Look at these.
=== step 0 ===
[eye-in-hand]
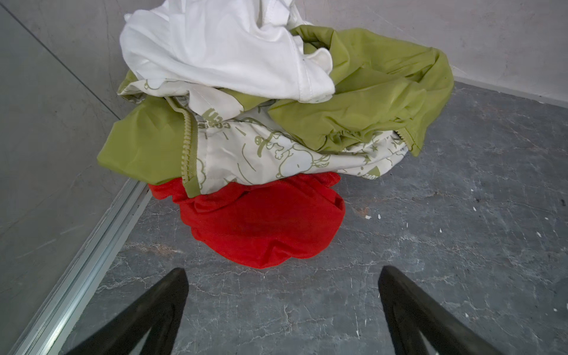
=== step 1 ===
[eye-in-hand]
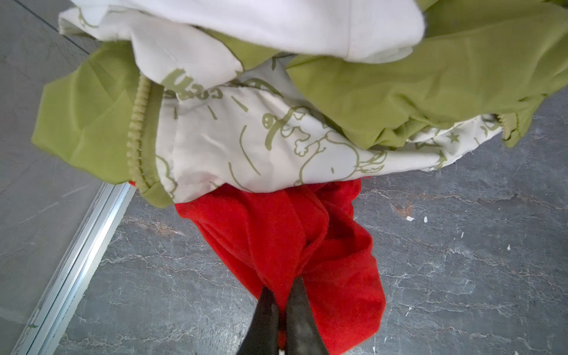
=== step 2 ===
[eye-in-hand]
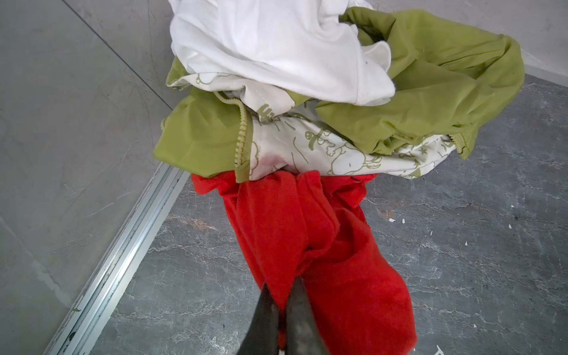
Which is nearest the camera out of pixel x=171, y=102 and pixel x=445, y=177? pixel x=445, y=177
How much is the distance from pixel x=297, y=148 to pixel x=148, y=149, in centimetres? 26.5
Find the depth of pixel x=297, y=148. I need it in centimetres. 15.1
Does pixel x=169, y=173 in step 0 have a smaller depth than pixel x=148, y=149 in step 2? yes
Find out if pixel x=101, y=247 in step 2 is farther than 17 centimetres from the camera yes
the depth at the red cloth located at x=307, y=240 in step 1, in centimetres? 9.4
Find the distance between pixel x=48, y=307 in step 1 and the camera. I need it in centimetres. 23.6
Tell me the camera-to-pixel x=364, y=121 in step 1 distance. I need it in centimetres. 8.6
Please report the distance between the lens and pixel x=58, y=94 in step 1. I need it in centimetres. 10.1
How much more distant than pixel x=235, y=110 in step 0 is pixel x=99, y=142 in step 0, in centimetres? 9.9
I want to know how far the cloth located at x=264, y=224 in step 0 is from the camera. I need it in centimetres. 17.5
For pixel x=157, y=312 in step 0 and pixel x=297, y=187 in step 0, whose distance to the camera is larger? pixel x=297, y=187 in step 0
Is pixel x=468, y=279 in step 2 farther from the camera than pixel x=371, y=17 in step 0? no
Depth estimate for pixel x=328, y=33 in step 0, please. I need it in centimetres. 19.9
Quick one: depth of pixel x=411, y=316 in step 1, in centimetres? 17.5
